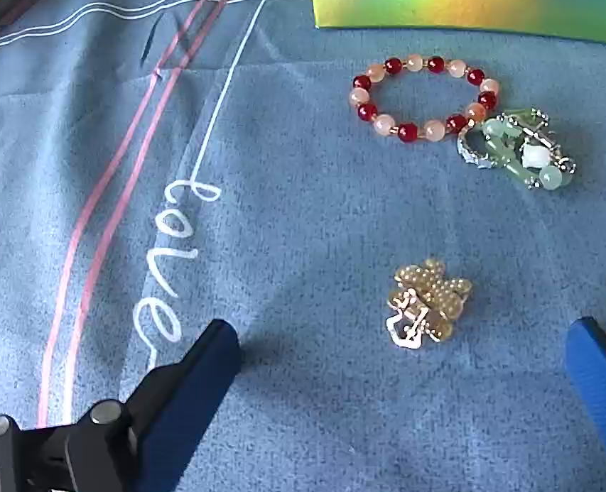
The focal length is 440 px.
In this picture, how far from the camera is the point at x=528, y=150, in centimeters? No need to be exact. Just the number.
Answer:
13
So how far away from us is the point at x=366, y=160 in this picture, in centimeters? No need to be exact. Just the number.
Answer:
16
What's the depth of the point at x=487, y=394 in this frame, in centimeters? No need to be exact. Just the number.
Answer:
11
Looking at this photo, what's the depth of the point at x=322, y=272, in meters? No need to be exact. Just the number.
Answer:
0.14
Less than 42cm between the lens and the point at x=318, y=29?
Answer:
yes
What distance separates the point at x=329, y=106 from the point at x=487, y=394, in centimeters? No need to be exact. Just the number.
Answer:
13
